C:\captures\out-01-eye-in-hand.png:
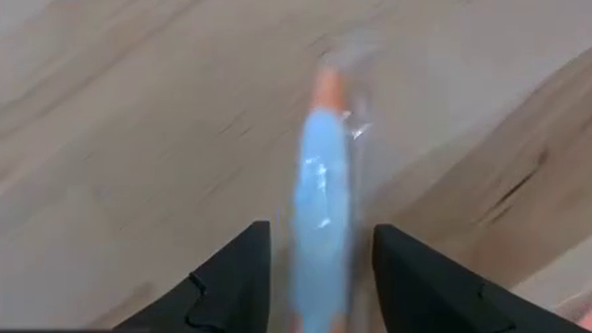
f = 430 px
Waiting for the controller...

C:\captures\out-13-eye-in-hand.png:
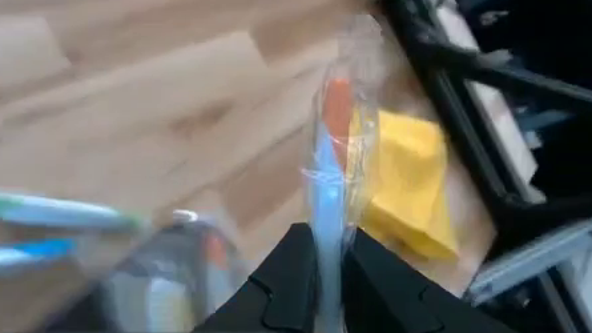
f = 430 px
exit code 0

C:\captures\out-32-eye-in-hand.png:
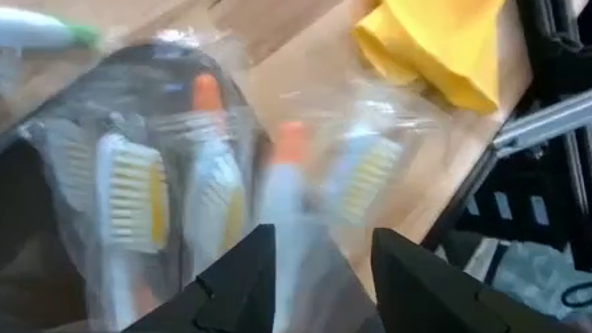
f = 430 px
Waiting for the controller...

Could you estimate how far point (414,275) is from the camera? Around 7.6cm.
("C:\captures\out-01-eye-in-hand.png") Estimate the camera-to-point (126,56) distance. Around 11.3cm.
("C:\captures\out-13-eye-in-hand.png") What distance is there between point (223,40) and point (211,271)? Around 17.9cm.
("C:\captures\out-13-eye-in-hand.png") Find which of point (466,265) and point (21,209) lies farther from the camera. Point (466,265).
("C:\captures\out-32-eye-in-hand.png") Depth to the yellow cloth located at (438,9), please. Around 28.5cm.
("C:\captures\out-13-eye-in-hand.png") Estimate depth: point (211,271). Around 27.4cm.
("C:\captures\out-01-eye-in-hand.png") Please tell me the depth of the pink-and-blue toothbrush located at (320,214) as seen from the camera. Around 11.5cm.
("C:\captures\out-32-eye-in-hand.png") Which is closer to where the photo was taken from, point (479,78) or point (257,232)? Point (257,232).
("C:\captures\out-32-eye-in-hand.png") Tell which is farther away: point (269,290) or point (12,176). Point (12,176).
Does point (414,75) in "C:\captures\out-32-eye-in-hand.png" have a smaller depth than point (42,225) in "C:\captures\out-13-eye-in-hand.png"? No.
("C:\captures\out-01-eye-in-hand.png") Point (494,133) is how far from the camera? Around 11.9cm.
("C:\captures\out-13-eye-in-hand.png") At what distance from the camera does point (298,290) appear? Around 7.0cm.
